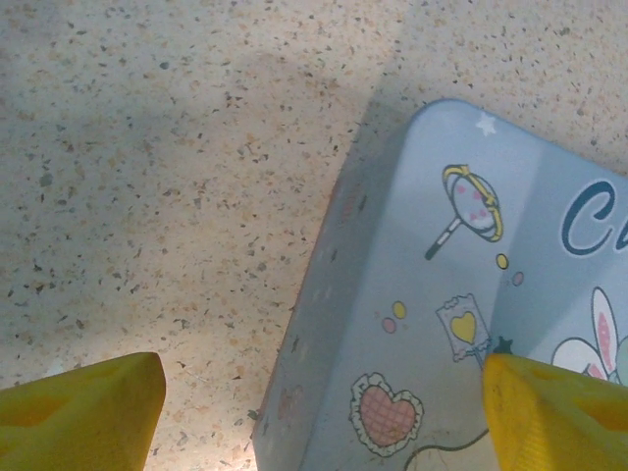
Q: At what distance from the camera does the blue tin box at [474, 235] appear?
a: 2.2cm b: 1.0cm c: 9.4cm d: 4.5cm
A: c: 9.4cm
